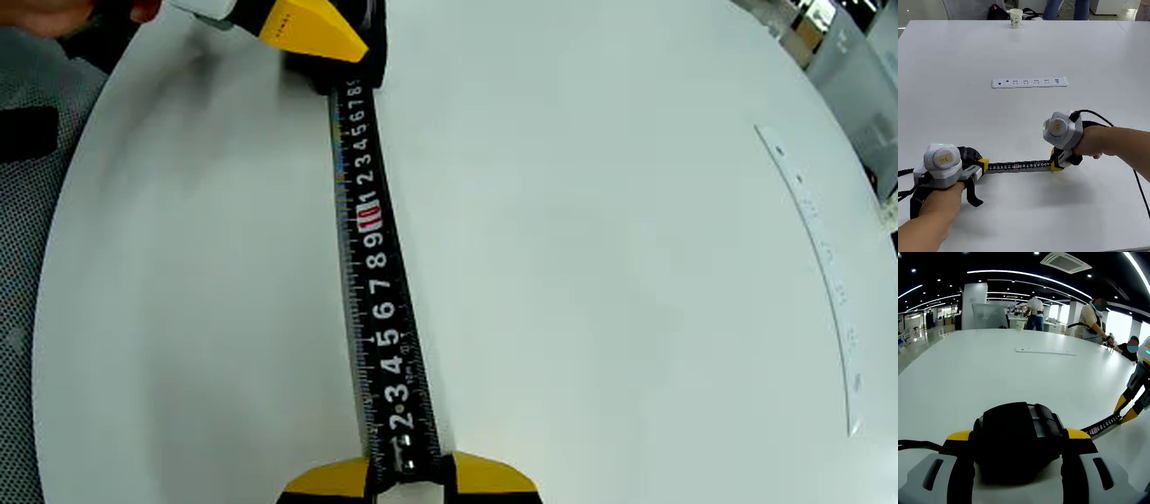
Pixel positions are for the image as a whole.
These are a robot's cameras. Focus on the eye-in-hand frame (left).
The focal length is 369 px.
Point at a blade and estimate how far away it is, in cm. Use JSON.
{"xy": [369, 283], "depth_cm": 12.9}
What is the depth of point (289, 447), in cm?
12.5
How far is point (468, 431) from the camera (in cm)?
12.8
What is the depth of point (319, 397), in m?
0.132
